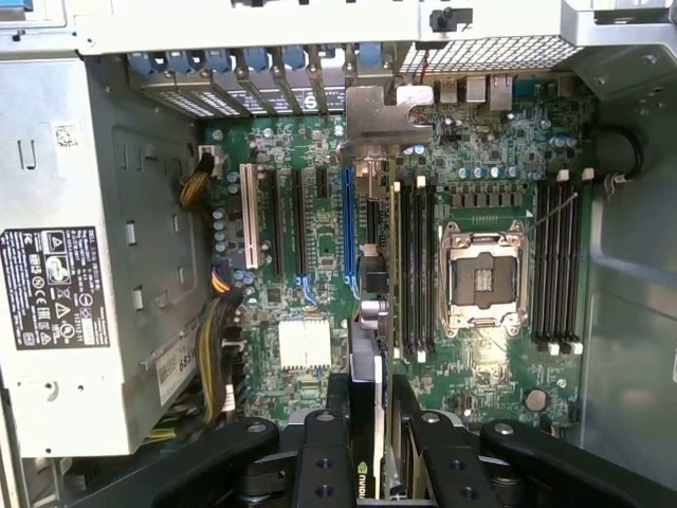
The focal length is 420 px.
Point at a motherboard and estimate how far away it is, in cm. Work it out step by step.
Location: (473, 184)
Edge pixels: (213, 256), (584, 252)
Size in the image = sqrt((584 - 213)^2 + (256 - 252)^2) = 371 px
Actual size ≈ 31.8 cm
Distance = focal length * actual size / size in the image = 420 * 31.8 / 371 = 36.0 cm
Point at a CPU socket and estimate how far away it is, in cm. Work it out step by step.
Location: (485, 286)
Edge pixels: (484, 231), (485, 325)
Size in the image = sqrt((485 - 484)^2 + (325 - 231)^2) = 94 px
Actual size ≈ 8.3 cm
Distance = focal length * actual size / size in the image = 420 * 8.3 / 94 = 37.1 cm
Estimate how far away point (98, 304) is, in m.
0.22
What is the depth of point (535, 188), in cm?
34.8
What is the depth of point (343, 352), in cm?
37.3
